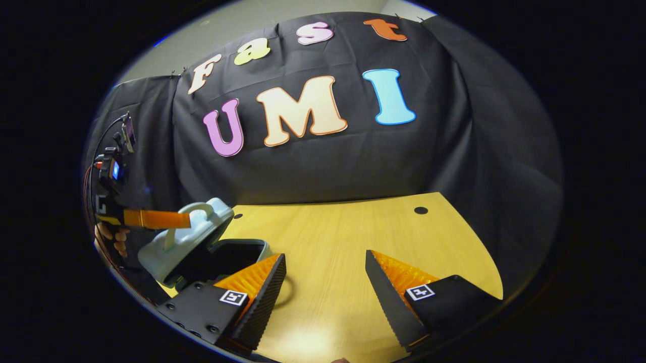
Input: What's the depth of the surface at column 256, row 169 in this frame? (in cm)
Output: 75.9 cm.
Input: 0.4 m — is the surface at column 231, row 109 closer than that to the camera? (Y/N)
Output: N.
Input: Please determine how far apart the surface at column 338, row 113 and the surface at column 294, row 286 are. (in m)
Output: 0.675 m.
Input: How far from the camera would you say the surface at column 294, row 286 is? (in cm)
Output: 35.6 cm.
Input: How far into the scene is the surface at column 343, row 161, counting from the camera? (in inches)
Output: 25.7 in.
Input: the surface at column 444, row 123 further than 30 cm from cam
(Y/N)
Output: Y.
